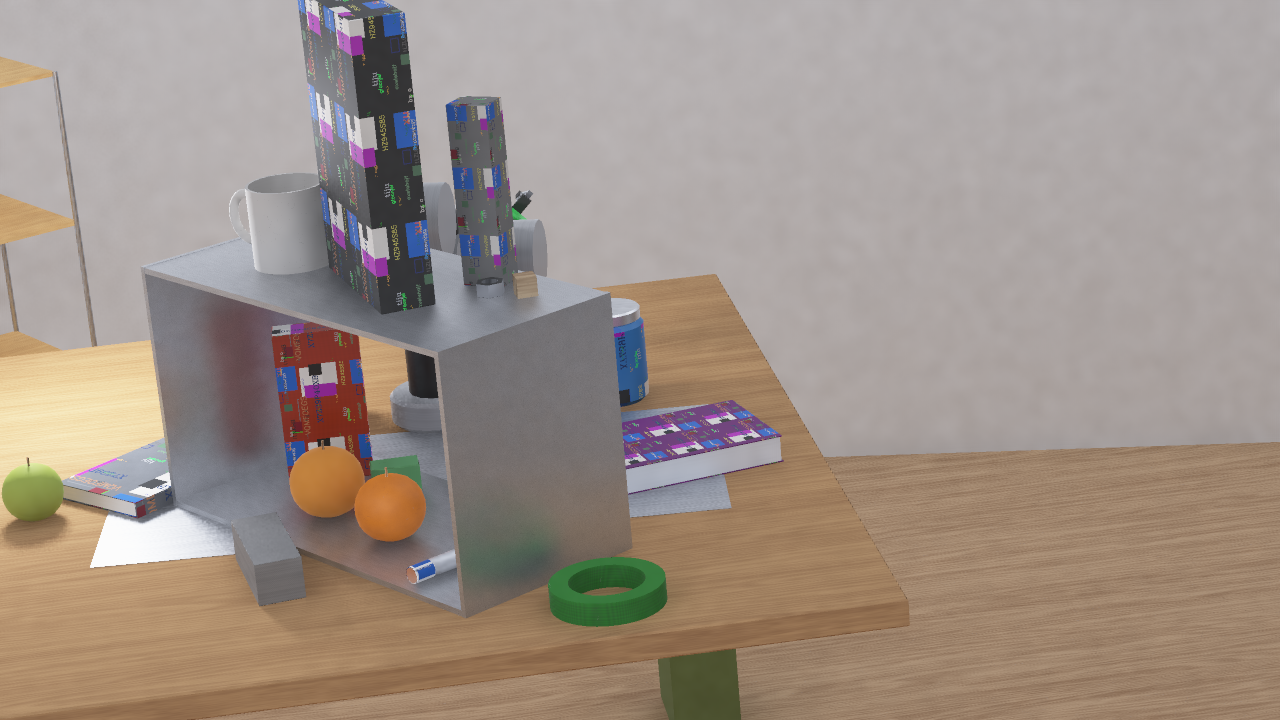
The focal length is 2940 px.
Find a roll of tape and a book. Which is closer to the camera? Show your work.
Roll of tape: pixel (607, 606), depth ≈ 280.3 cm
Book: pixel (696, 445), depth ≈ 317.5 cm
Comparison: 280.3 < 317.5
Closer: roll of tape
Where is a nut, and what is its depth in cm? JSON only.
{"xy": [490, 287], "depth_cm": 291.5}
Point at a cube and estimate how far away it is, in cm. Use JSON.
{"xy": [525, 284], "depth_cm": 290.7}
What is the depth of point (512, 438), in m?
2.851
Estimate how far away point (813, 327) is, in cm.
579.5
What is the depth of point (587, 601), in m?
2.810
